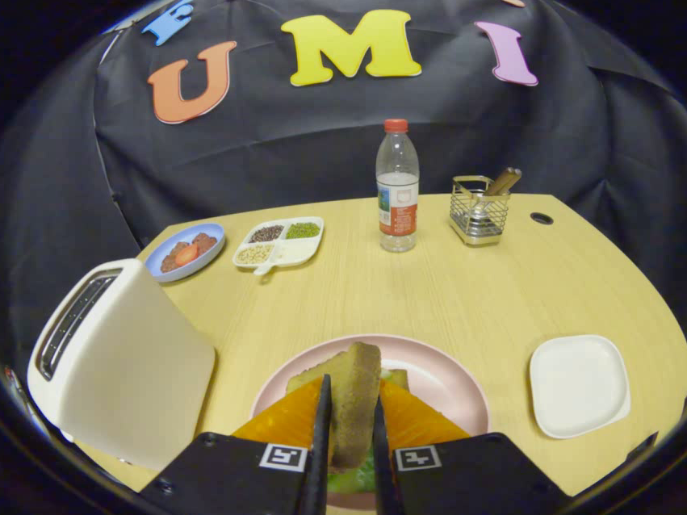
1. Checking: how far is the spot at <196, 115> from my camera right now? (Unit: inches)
22.2
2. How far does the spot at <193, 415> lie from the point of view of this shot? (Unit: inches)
7.2
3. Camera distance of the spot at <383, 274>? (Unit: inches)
15.2
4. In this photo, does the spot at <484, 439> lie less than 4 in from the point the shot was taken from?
yes
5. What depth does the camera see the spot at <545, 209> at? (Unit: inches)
20.2
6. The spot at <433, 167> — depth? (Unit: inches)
27.7
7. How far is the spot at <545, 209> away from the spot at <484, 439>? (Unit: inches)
27.3
